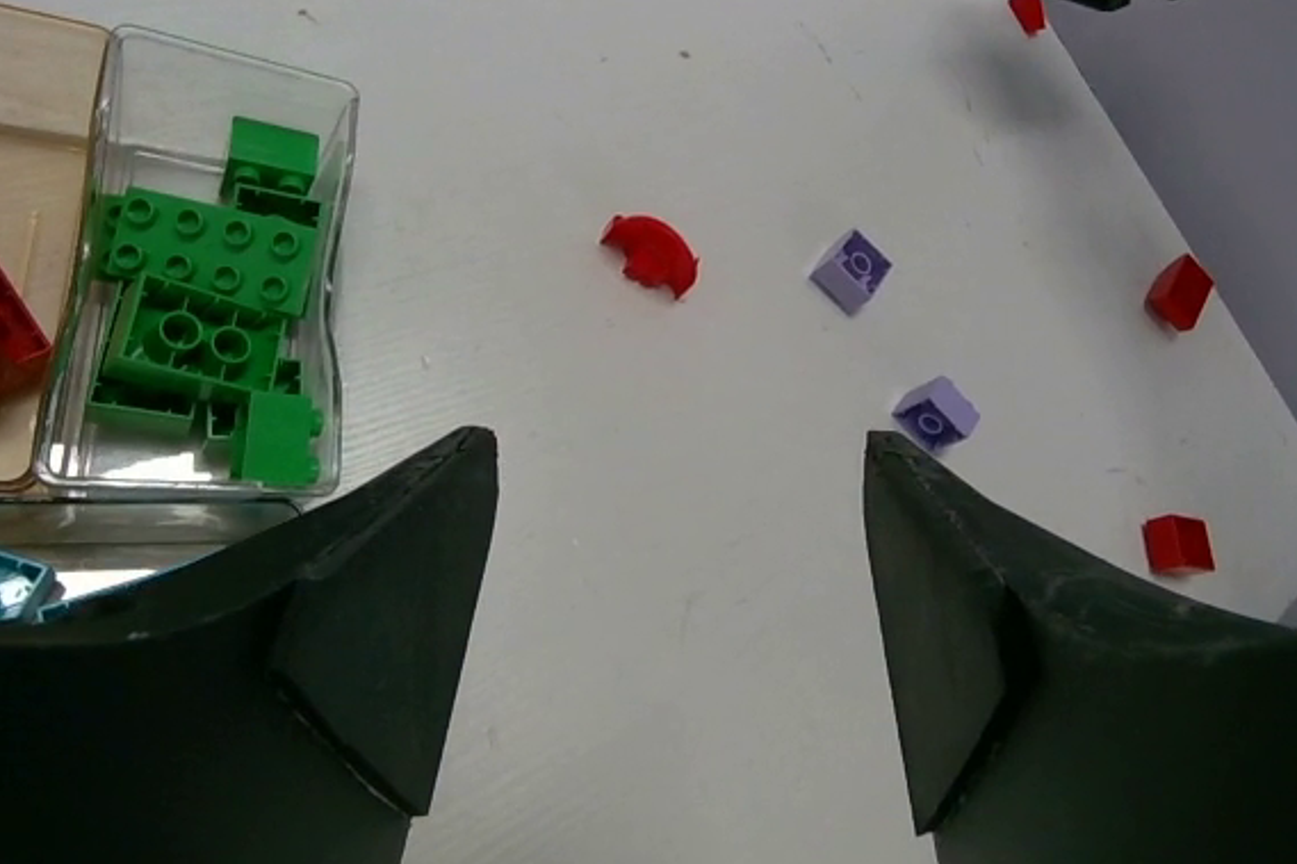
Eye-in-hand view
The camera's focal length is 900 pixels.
- To put the long green studded plastic brick @ (247,258) at the image centre by sliding the object itself, should it move left or right?
- right
- If you stood in front of the camera facing into its lens, which hand would be on the side of the long green studded plastic brick @ (247,258): right or left?
- right
- Where would you grab the red lego @ (1177,543), its right or left side, to pull it in toward the middle of the image?
- left
- Suppose a sound pulse were emitted from the camera. Which would it hit sooner, the small red studded plastic brick @ (1036,21) or the long green studded plastic brick @ (247,258)?
- the long green studded plastic brick
- Would the long green studded plastic brick @ (247,258) lead if the long green studded plastic brick @ (247,258) and the red lego @ (1177,543) got reeled in toward the camera together?
- yes
- I want a half-size crop that includes the red lego @ (1177,543). Which half do I discard, left or right?
- left
